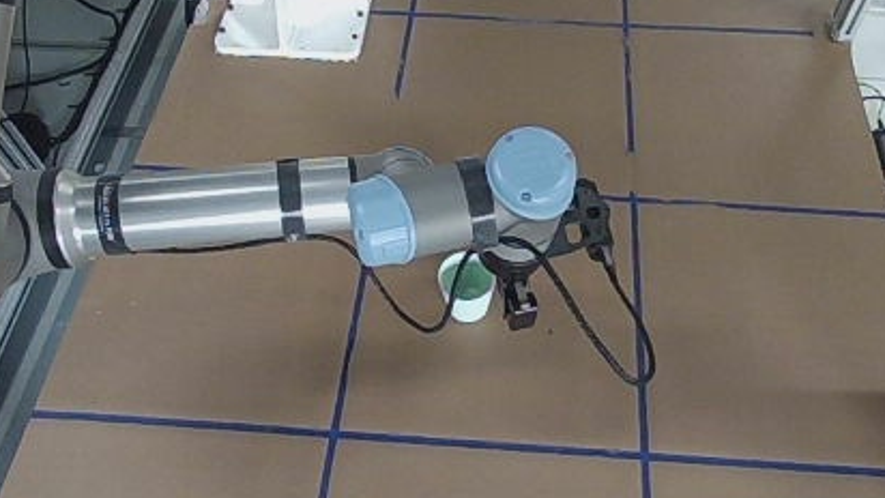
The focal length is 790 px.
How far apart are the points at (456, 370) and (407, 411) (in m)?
0.085
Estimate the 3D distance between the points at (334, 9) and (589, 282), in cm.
69.5
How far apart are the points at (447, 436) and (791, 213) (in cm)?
63.1
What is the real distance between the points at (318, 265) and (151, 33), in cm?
176.5
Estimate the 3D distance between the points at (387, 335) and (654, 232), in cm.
42.8
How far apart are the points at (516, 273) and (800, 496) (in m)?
0.488
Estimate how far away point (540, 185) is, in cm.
64.7
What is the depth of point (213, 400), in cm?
105.1
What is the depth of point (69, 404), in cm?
104.6
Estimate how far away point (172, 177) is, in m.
0.748
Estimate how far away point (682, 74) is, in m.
1.399
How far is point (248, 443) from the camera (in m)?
1.014
